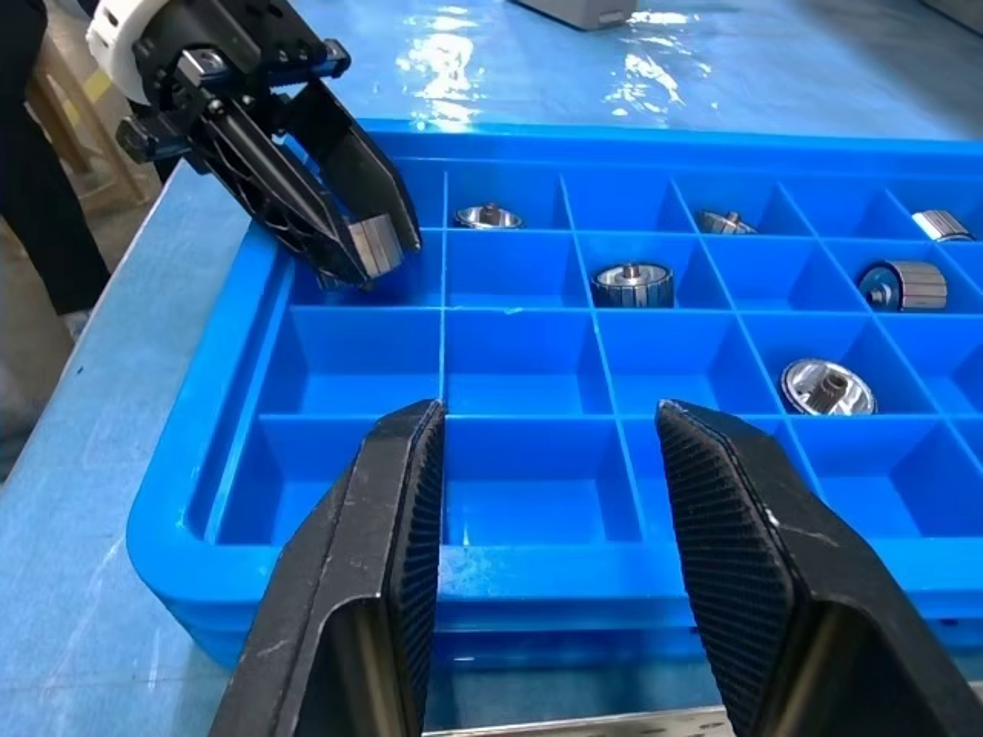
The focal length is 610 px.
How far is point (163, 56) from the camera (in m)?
0.19
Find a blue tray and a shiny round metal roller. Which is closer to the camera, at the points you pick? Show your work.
Blue tray: at (558, 553), depth ~ 12.2 cm
Shiny round metal roller: at (630, 284), depth ~ 22.9 cm
Depths: 12.2 < 22.9
Closer: blue tray
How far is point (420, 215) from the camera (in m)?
0.27
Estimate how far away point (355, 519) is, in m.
0.07
